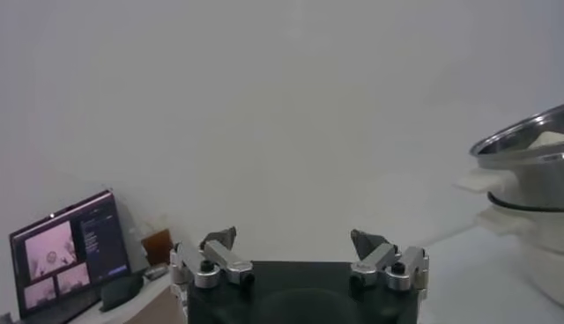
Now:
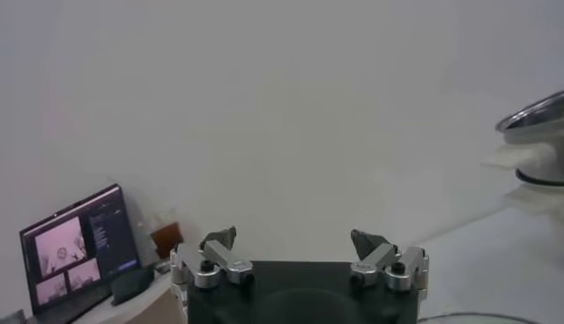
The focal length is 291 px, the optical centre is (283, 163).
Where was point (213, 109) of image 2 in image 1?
[207, 120]
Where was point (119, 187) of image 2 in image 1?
[111, 193]
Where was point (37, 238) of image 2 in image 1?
[27, 241]
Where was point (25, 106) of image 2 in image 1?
[20, 111]
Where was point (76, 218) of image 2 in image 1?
[67, 223]
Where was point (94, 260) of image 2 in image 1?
[84, 264]
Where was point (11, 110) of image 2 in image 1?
[6, 114]
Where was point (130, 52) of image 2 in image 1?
[127, 61]
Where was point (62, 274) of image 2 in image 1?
[50, 278]
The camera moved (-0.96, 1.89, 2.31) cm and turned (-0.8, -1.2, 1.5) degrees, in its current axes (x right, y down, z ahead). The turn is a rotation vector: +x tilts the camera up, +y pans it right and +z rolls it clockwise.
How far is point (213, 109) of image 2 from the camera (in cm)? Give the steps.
Same point in image 1: (207, 120)
Lens distortion: small
With the camera's turn undone = (207, 120) rotated by (0.8, 1.2, -1.5) degrees = (212, 118)
Disparity in y = 118 − 109 = 9 px, too small to triangulate
Estimated depth ≈ 74.0 cm
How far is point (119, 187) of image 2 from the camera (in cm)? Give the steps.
Same point in image 1: (111, 193)
Lens distortion: small
With the camera's turn undone = (111, 193) rotated by (0.8, 1.2, -1.5) degrees = (120, 193)
Disparity in y = 193 − 187 = 6 px, too small to triangulate
Estimated depth ≈ 78.8 cm
